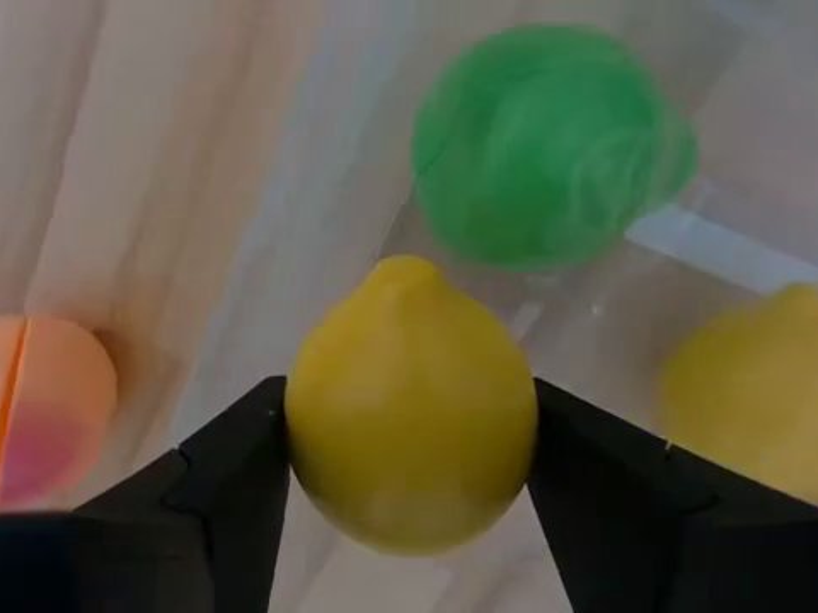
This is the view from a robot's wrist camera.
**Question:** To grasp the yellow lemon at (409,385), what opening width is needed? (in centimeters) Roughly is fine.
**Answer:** 4 centimeters

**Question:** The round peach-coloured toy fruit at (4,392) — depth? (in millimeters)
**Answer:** 135 millimeters

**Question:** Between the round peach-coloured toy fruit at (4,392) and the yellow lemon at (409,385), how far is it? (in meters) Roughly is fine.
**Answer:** 0.11 meters

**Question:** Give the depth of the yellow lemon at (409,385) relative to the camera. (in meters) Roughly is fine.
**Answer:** 0.08 meters

